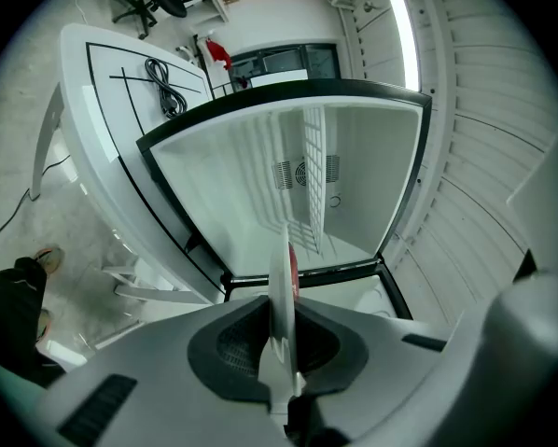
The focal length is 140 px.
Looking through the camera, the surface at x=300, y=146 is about 13.9 inches away.
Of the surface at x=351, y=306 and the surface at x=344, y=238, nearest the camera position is the surface at x=351, y=306.
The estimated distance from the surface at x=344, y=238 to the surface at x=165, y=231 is 18.7 inches.
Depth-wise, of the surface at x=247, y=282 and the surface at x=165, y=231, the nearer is the surface at x=165, y=231.
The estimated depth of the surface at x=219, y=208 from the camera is 14.3 inches.
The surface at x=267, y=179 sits 16.5 inches from the camera.
